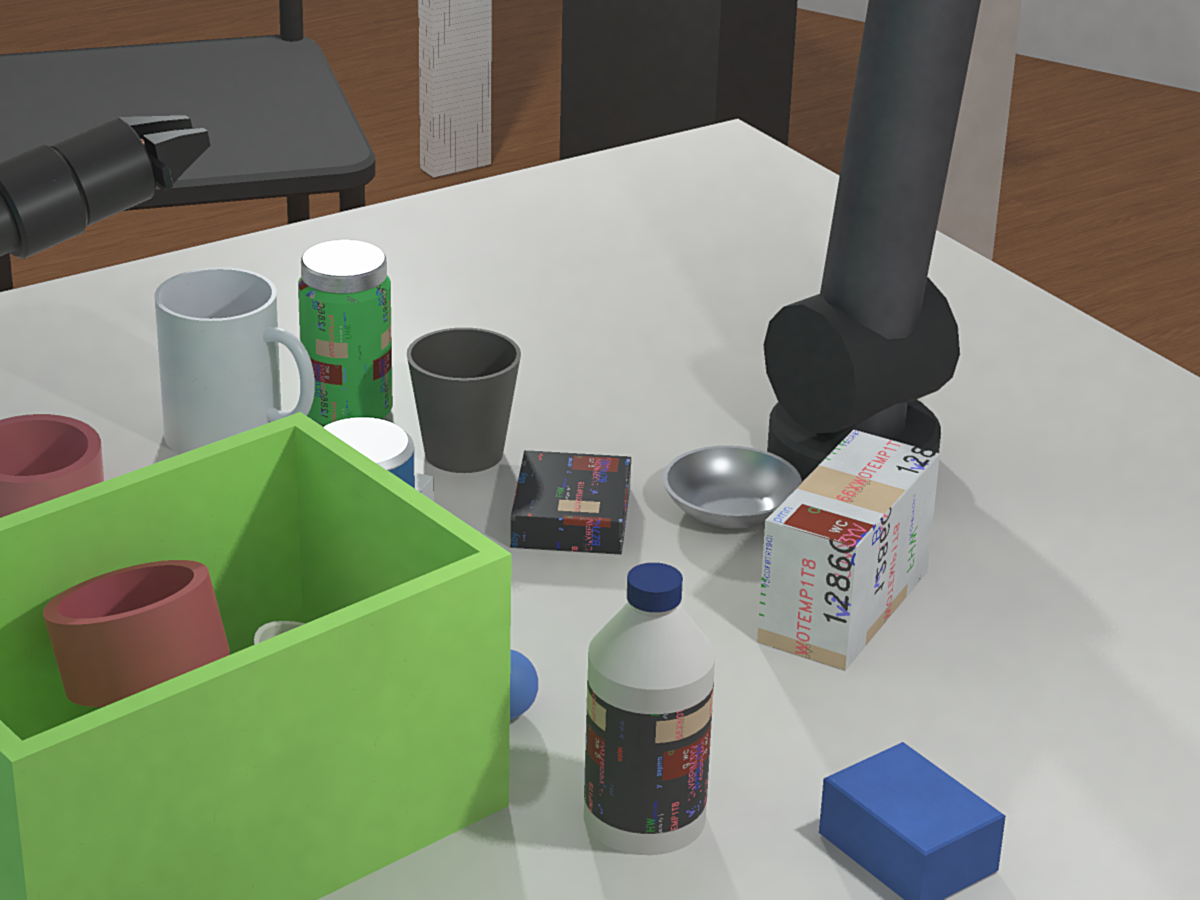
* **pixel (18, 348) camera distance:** 1.91 m
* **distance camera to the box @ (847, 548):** 1.52 m
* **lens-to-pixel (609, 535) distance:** 1.67 m
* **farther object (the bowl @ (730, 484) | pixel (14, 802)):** the bowl @ (730, 484)
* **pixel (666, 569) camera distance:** 1.36 m
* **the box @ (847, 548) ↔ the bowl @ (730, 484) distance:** 0.24 m
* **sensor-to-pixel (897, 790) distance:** 1.39 m
